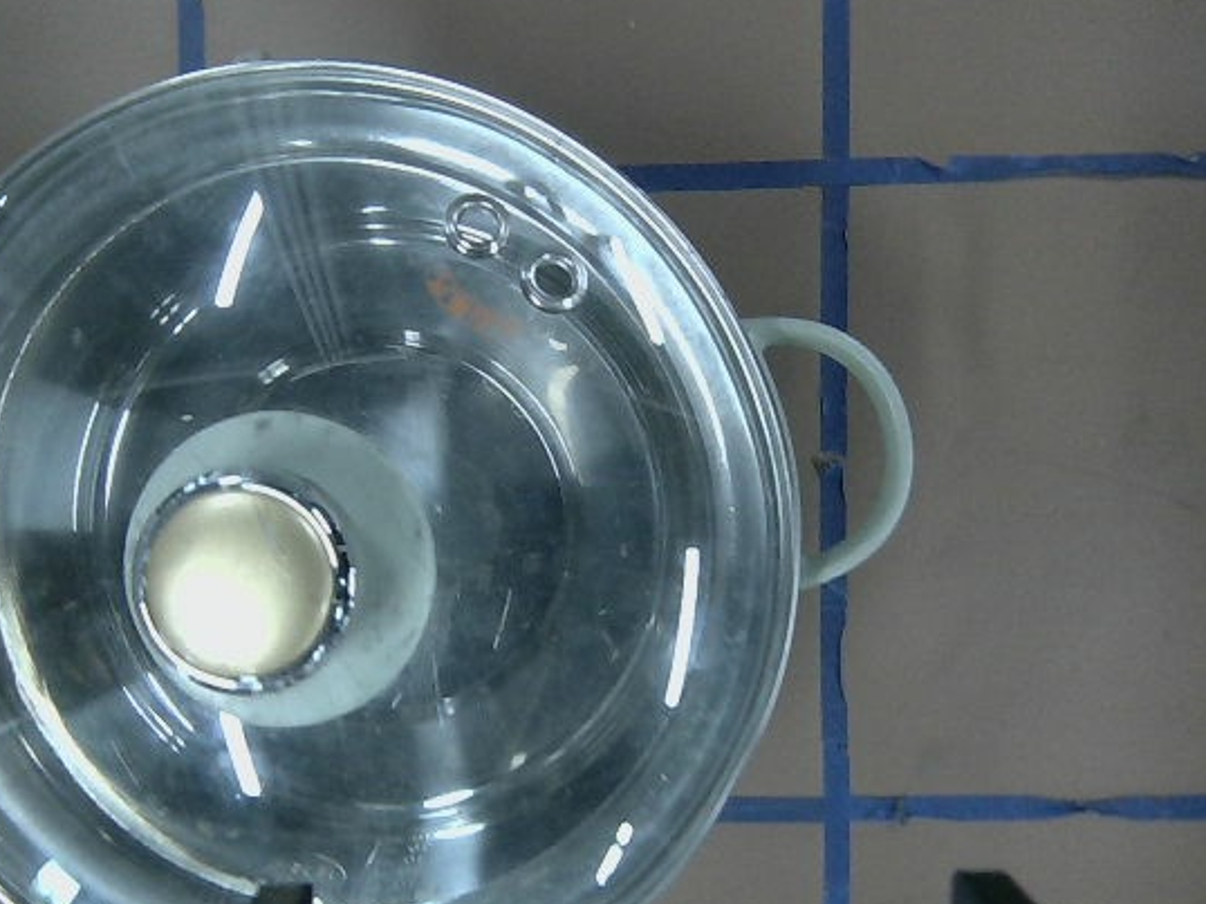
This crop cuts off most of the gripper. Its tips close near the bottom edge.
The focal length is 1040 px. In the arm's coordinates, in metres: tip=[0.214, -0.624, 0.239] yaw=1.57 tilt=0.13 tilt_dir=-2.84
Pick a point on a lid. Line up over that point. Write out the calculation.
Lid: pixel (323, 472)
Where the gripper would land: (611, 714)
Offset right in the picture ≈ -0.060 m
Offset up in the picture ≈ 0.070 m
Picture right, in the arm's axes = (cos(yaw), sin(yaw)) = (cos(1.57), sin(1.57)) = (0.001, 1.000)
Picture up, in the arm's axes = (-sin(yaw), cos(yaw)) = (-1.000, 0.001)
Move = offset right · picture right + offset up · picture up = -0.060 · (0.001, 1.000) + 0.070 · (-1.000, 0.001) = (-0.070, -0.060) m
New position = tip + move = (0.214, -0.624) + (-0.070, -0.060) = (0.144, -0.684) m
Distance to move = √((-0.070)² + (-0.060)²) = 0.092 m
Lined up to begin with (within 0.02 m)? 0.092 ≥ 0.02, so no
